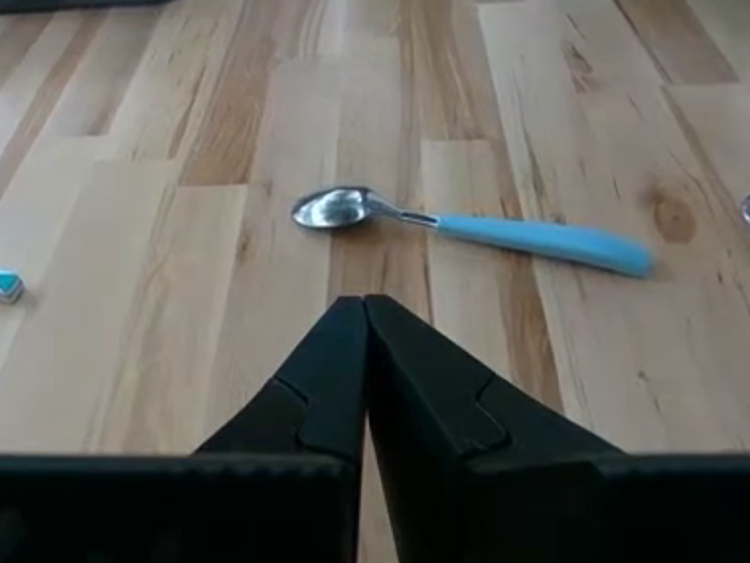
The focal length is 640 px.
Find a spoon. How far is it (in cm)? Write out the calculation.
Pixel: (334, 208)
Edges: (299, 202), (647, 253)
Apparent size = sqrt((647 - 299)^2 + (253 - 202)^2) = 352 px
Real size: about 15.3 cm
Distance = focal length * real size / apparent size = 640 * 15.3 / 352 = 27.8 cm
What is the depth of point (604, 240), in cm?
26.7
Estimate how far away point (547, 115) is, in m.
0.342
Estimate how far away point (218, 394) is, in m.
0.245
